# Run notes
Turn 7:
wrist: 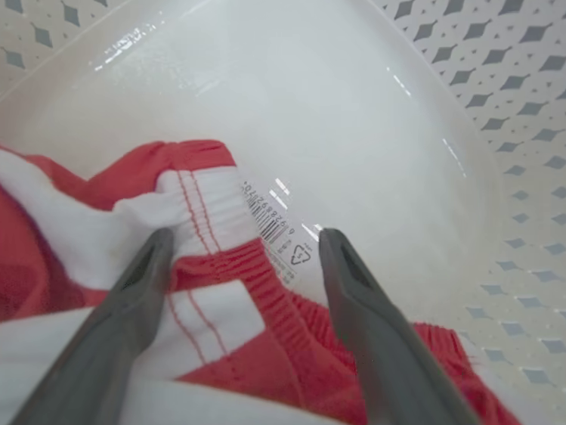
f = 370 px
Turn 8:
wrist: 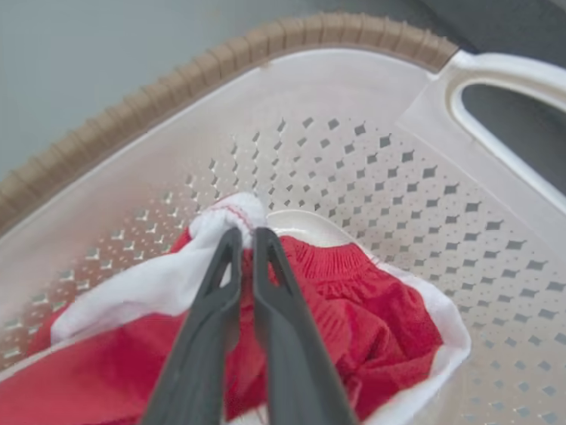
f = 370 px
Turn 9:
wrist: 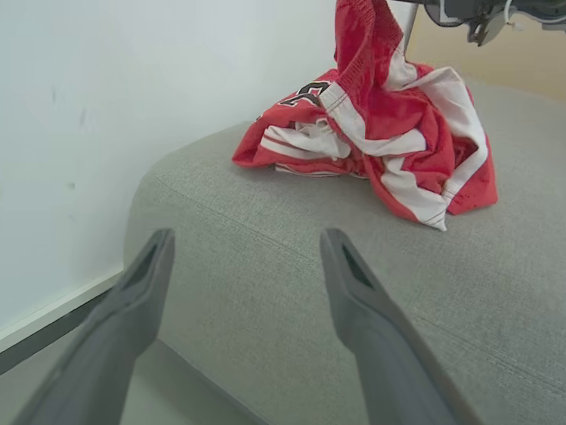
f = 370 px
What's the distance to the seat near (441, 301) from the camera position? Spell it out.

thirty centimetres

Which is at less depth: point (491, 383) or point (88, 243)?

point (491, 383)

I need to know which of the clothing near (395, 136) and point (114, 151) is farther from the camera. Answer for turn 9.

point (114, 151)

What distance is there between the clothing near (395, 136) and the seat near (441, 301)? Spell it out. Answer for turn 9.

sixteen centimetres

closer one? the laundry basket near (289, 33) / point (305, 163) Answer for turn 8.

the laundry basket near (289, 33)

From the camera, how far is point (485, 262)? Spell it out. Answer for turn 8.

nineteen centimetres

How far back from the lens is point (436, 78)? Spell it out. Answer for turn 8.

fifteen centimetres

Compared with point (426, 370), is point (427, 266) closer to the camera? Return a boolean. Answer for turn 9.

false

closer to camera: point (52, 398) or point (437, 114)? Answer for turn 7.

point (52, 398)

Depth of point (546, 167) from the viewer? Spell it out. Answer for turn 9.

fifty centimetres

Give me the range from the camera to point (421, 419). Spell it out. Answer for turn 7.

six centimetres

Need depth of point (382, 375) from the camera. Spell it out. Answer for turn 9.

eight centimetres

